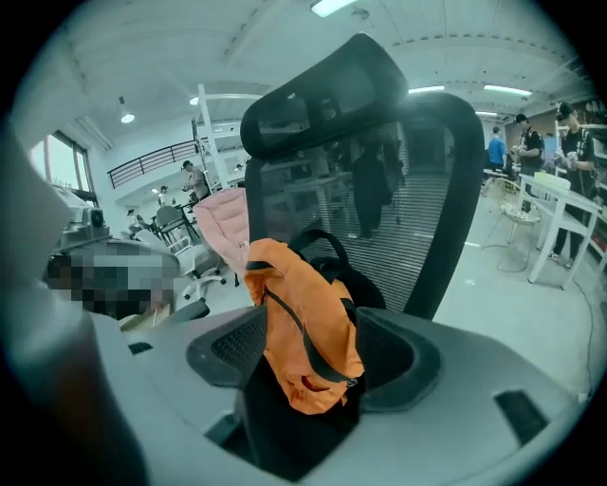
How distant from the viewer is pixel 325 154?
10.07 inches

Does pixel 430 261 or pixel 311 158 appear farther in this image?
pixel 311 158

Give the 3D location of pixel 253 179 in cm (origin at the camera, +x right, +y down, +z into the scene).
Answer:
(-15.2, -17.1, 38.6)

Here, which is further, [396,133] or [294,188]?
[294,188]

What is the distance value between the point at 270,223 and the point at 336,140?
0.259 m

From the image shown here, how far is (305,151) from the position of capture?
28.0cm

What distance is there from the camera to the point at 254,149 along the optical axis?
1.015ft

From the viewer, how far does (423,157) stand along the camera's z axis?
0.508ft

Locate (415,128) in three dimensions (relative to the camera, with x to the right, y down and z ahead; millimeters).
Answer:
(159, -160, 145)

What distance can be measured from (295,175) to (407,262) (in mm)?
285

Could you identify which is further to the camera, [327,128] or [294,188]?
[294,188]

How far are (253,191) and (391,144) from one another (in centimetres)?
35.7

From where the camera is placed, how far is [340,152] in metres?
0.237

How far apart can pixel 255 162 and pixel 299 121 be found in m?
0.186

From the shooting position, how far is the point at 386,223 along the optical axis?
21.8cm

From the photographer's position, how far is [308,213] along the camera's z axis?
12.41 inches

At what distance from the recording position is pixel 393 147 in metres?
0.179

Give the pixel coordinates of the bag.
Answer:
(298,323)
